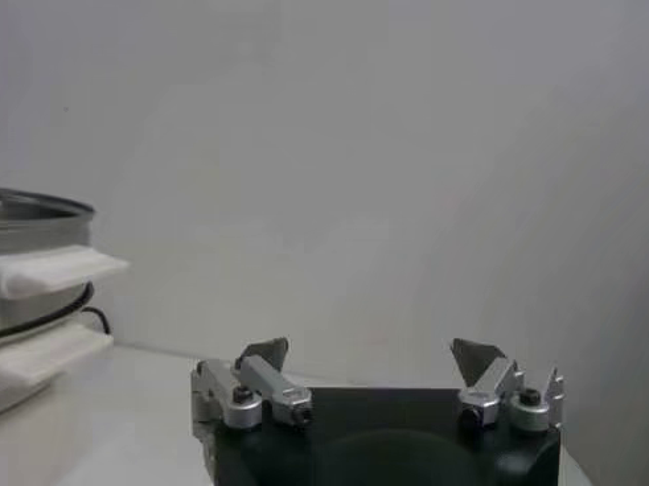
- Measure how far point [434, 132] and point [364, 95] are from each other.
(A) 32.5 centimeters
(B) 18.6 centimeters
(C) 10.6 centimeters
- C
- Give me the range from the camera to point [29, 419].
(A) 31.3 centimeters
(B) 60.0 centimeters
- A
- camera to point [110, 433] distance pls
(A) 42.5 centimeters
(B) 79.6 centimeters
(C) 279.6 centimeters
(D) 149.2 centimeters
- A
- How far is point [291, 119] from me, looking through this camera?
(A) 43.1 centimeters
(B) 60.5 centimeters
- B
